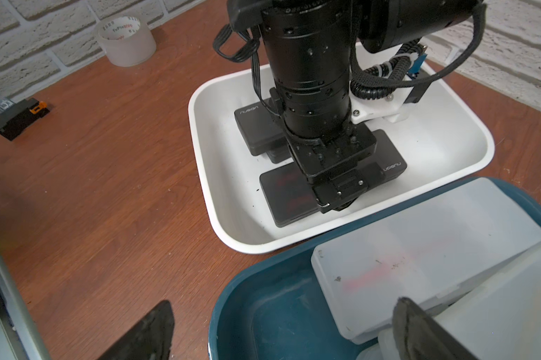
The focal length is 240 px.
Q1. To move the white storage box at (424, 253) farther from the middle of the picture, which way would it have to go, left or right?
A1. right

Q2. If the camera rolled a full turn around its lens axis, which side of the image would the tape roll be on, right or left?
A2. left

